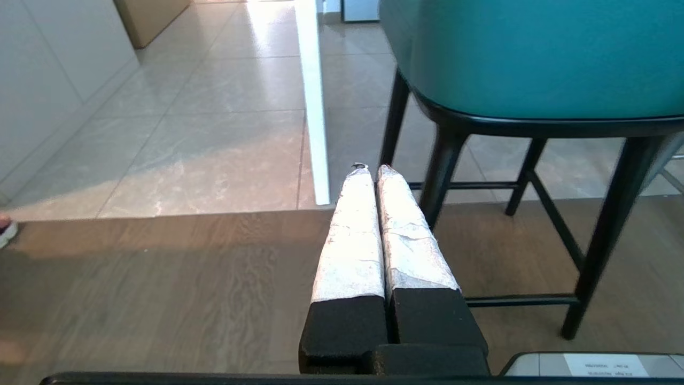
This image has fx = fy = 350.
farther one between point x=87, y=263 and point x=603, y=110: point x=87, y=263
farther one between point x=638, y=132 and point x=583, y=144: point x=583, y=144
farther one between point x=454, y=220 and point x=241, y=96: point x=241, y=96
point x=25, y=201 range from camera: 1140 millimetres
